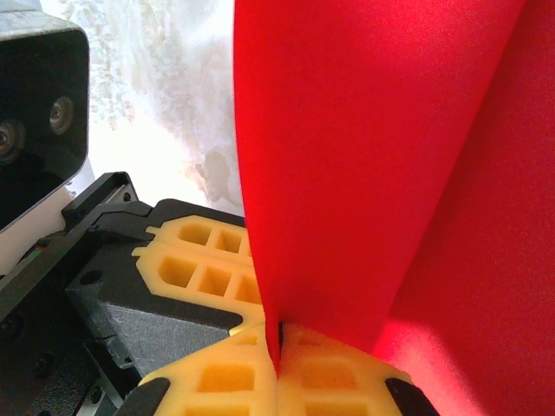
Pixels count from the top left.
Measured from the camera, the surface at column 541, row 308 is 65 millimetres away.
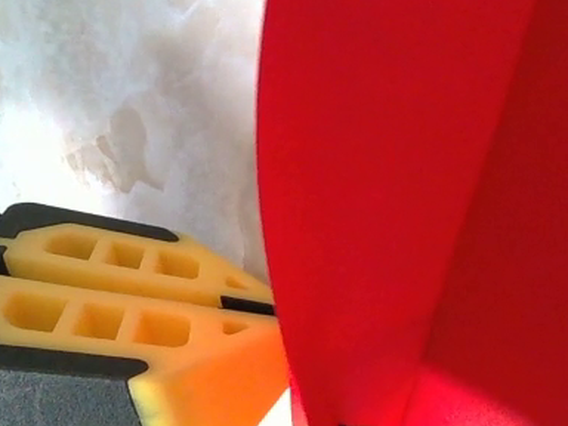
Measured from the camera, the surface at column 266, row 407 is 124 millimetres away.
